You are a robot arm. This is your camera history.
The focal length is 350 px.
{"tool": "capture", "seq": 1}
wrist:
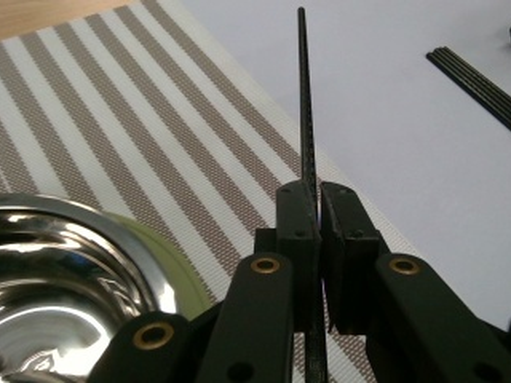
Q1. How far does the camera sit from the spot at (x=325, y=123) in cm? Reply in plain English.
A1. It's 23.5 cm away.

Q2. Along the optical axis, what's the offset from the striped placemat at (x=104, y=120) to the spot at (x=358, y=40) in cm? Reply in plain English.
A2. About 5.4 cm further away.

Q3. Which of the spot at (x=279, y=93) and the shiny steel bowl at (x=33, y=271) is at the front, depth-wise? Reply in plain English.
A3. Pretty sure it's the shiny steel bowl at (x=33, y=271).

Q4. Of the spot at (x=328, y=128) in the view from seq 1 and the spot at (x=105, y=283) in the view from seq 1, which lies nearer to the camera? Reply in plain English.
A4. The spot at (x=105, y=283) in the view from seq 1, I think.

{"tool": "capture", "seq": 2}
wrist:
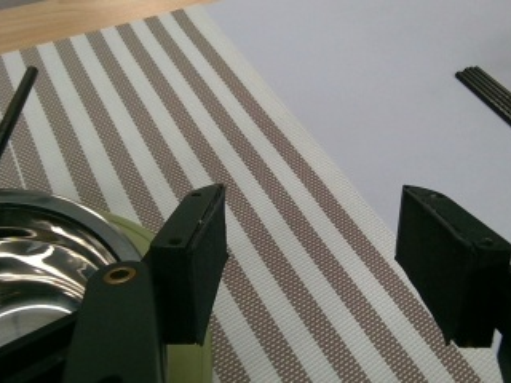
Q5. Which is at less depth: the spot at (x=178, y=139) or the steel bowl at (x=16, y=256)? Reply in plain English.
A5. The steel bowl at (x=16, y=256) is closest.

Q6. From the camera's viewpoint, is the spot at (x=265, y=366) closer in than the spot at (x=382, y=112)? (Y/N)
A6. Y.

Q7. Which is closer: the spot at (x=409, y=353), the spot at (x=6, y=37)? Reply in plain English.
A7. That would be the spot at (x=409, y=353).

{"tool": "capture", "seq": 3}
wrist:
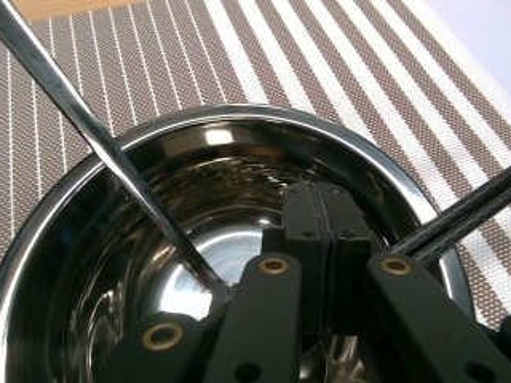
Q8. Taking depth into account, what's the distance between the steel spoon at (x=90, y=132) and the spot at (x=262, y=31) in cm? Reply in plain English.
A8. Estimated: 15.3 cm.

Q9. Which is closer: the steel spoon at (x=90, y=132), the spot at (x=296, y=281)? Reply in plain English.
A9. the spot at (x=296, y=281)

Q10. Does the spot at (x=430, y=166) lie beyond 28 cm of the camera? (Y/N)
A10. N.

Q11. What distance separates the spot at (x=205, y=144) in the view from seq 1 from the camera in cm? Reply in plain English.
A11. I'd estimate 22.1 cm.

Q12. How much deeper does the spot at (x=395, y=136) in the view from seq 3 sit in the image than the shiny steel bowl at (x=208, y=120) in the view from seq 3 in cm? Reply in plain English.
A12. Around 5.7 cm, I think.

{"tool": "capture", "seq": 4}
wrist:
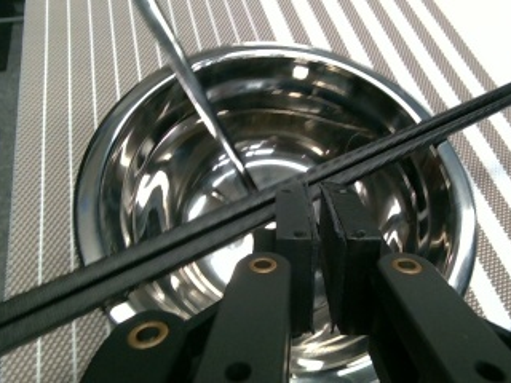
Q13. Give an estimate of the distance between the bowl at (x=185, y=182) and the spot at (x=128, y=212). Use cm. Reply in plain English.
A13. It comes to 3.5 cm.

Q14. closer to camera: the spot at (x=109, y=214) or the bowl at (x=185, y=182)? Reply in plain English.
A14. The spot at (x=109, y=214) is nearer the lens.

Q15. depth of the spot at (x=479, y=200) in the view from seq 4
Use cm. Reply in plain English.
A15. Maybe 17.8 cm.

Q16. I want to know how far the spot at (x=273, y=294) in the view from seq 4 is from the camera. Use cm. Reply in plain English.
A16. About 6.3 cm.

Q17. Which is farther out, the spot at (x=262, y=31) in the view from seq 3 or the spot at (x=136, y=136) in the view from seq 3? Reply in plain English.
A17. Looks like the spot at (x=262, y=31) in the view from seq 3.

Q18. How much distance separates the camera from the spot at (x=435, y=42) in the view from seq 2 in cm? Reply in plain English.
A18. 28.5 cm.

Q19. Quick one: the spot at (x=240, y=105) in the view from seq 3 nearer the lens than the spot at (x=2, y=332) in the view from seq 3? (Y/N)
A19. N.

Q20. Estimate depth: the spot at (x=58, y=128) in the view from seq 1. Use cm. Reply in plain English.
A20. That's 22.1 cm.

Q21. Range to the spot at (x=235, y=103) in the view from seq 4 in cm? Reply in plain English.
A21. That's 16.0 cm.

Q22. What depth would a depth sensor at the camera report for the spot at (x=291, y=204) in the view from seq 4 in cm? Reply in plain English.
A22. Its depth is about 9.1 cm.

